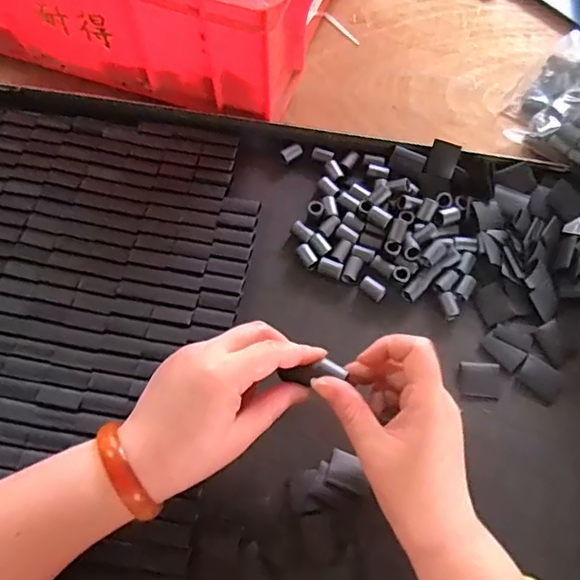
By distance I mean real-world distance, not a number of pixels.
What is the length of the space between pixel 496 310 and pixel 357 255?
12.4 cm

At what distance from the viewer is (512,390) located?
414 mm

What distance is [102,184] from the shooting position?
0.470 metres

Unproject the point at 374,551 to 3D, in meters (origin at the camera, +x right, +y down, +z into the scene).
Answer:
(0.058, 0.175, 0.369)

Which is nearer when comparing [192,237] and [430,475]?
[430,475]

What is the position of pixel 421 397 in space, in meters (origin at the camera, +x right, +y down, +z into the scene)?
(0.078, 0.062, 0.313)

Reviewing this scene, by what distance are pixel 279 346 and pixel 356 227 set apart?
16.3 cm

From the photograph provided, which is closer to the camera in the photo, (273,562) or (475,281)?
(273,562)

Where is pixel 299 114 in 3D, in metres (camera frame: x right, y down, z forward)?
(0.010, -0.175, 0.515)

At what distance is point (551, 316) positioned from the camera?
1.432 feet

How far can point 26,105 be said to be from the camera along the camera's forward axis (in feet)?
1.644

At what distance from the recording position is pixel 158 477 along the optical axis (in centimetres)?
31.3

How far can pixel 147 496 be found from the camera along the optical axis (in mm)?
317

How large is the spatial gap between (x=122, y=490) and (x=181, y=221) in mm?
227

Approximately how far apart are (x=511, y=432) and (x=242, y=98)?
14.38 inches

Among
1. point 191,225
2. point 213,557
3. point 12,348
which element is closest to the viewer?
point 213,557

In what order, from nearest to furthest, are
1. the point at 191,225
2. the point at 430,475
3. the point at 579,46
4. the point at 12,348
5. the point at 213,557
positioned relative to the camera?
1. the point at 430,475
2. the point at 213,557
3. the point at 12,348
4. the point at 191,225
5. the point at 579,46

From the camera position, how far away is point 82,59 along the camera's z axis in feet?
1.709

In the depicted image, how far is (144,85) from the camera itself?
522 mm

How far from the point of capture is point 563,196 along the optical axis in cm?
46.3

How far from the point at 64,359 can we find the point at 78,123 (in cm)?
22.4

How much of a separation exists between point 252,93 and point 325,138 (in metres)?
0.079

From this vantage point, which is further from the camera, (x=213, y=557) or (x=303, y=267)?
(x=303, y=267)
